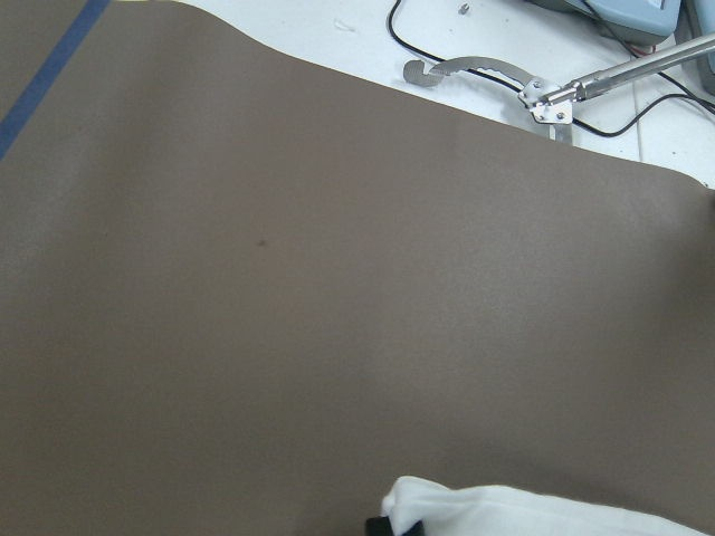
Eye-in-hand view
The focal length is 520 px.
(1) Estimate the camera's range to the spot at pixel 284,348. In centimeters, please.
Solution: 21.1 centimeters, roughly.
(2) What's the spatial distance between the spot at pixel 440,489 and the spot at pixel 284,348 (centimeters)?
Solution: 8.0 centimeters
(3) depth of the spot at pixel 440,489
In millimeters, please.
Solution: The camera is 186 millimeters from the spot at pixel 440,489.
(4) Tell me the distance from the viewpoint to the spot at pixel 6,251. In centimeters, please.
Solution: 20.3 centimeters.
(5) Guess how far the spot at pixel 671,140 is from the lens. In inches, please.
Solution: 19.3 inches from the camera.
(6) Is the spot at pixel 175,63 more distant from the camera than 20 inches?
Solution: No
